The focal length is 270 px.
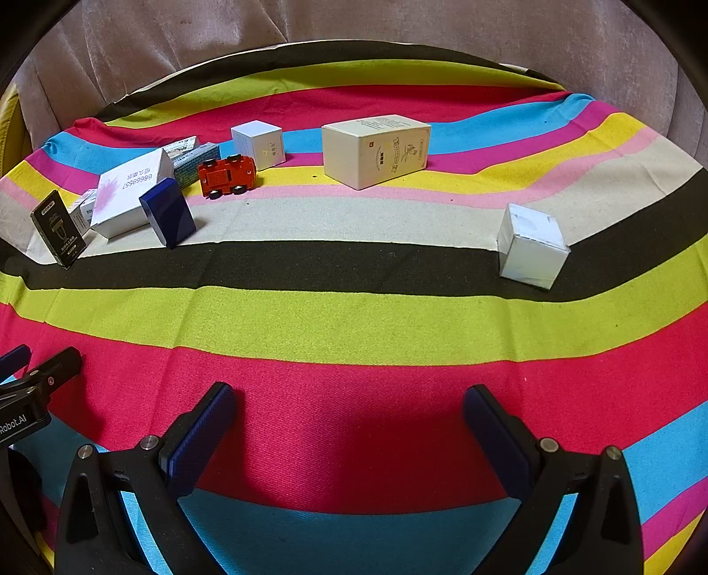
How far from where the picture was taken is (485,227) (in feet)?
0.620

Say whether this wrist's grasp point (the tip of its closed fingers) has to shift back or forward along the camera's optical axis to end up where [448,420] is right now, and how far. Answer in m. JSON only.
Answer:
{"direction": "back", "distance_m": 0.025}

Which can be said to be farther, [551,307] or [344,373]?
[551,307]

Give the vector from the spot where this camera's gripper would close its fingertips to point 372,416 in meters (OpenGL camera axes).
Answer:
(0.008, -0.010, 0.023)

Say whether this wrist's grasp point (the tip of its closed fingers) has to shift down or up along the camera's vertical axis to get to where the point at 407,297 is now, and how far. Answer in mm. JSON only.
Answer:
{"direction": "up", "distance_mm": 40}

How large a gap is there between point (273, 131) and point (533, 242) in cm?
25.1

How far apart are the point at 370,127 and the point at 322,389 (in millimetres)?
206

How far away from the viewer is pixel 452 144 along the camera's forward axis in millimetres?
273

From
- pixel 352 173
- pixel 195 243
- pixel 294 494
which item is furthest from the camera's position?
pixel 352 173

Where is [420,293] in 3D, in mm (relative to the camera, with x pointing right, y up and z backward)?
(38, 6, -147)

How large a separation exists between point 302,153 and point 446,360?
0.896ft

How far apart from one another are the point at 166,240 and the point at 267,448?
0.541 ft

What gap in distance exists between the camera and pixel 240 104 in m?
0.286

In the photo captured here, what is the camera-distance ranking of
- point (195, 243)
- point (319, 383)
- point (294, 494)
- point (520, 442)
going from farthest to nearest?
point (195, 243), point (319, 383), point (294, 494), point (520, 442)

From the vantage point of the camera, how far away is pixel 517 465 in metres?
0.061

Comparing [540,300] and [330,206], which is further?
[330,206]

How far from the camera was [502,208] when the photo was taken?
8.06 inches

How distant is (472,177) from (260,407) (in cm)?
27.5

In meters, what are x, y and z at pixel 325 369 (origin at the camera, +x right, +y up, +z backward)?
(-0.011, -0.030, -0.120)

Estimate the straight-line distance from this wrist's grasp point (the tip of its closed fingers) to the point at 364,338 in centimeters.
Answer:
2.1

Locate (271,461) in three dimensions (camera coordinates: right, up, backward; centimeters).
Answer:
(-3.2, -6.4, -9.4)

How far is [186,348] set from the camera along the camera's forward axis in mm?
123

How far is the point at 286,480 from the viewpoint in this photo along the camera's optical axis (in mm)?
89

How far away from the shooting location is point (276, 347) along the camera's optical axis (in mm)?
126

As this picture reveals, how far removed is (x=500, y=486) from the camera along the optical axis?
83 mm

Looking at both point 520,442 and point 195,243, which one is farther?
point 195,243

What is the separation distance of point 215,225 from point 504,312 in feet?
0.697
